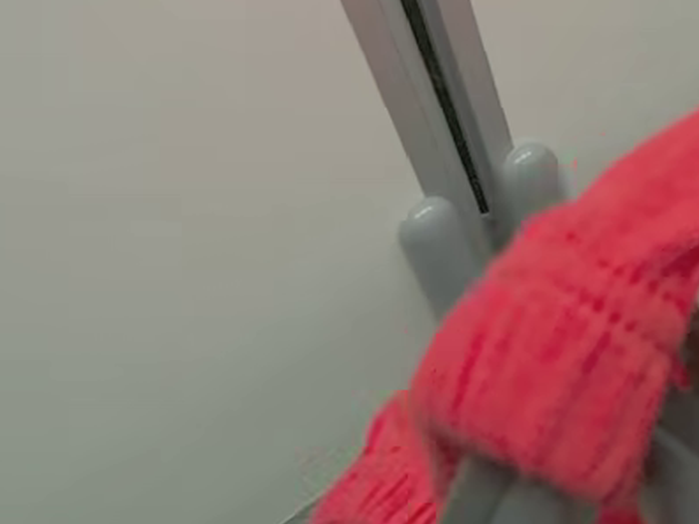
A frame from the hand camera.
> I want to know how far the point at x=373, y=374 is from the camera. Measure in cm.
56.7
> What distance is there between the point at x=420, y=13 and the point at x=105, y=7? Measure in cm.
14.8
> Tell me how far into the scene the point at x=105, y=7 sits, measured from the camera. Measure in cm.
40.7
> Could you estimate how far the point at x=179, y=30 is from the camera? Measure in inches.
16.7
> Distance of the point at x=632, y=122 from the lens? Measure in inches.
21.8
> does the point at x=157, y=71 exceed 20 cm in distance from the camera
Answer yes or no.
yes
